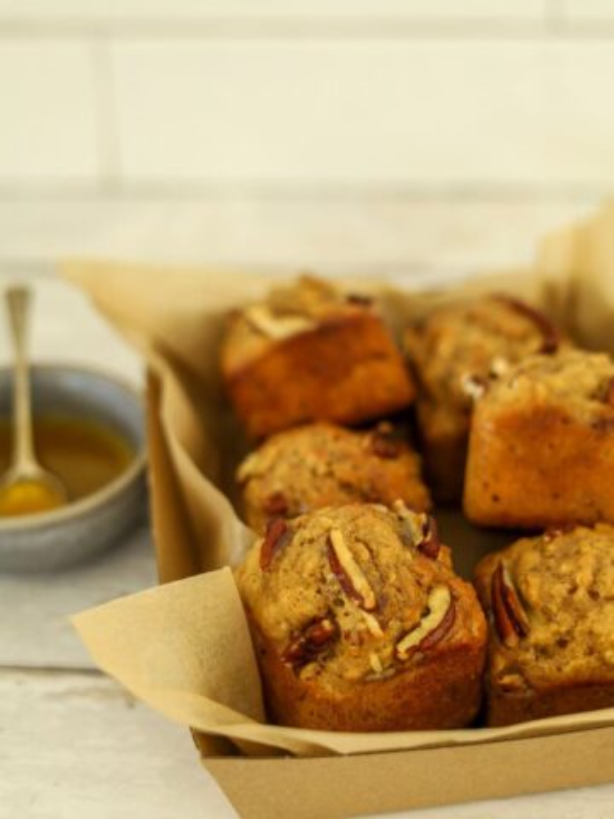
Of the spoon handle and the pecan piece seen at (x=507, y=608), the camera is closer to the pecan piece.
